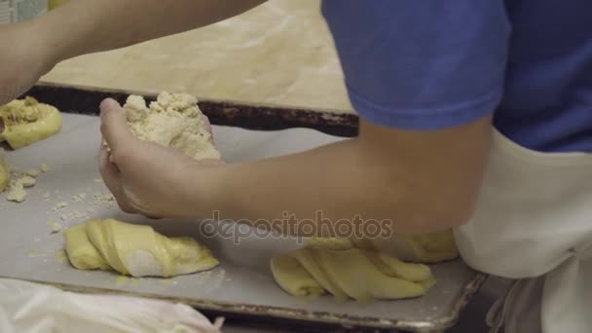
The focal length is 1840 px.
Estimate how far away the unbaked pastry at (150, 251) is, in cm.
176.5
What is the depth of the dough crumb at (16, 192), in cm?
190.7
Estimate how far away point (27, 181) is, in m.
1.93
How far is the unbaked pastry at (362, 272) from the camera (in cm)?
171.4
